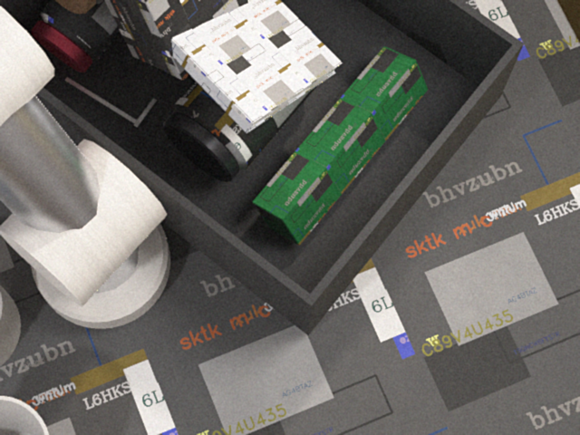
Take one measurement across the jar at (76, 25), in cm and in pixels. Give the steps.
True size ≈ 6.6 cm
Edges: (48, 4), (106, 48)
Size in pixels = sqrt((106 - 48)^2 + (48 - 4)^2) = 73 px
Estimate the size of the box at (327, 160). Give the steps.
True size ≈ 20.3 cm
Edges: (271, 228), (412, 58)
Size in pixels = sqrt((412 - 271)^2 + (228 - 58)^2) = 221 px
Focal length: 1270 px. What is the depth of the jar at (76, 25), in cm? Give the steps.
Distance = focal length * true size / size in pixels = 1270 * 6.6 / 73 = 114.8 cm
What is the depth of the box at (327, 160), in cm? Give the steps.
Distance = focal length * true size / size in pixels = 1270 * 20.3 / 221 = 116.7 cm
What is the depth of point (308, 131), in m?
1.205
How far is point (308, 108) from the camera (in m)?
1.212
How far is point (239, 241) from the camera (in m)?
1.051
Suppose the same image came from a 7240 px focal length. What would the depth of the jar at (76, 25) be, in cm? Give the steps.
Distance = focal length * true size / size in pixels = 7240 * 6.6 / 73 = 654.6 cm
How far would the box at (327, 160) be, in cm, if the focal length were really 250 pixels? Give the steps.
Distance = focal length * true size / size in pixels = 250 * 20.3 / 221 = 23.0 cm
